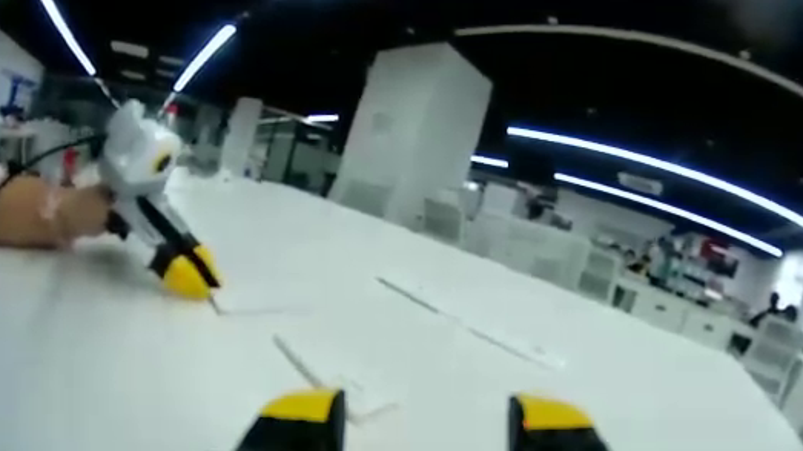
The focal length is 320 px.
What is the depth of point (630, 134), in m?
3.548
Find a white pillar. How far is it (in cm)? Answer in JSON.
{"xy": [415, 132], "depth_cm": 295.1}
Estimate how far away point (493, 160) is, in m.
4.656
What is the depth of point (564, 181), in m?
4.224
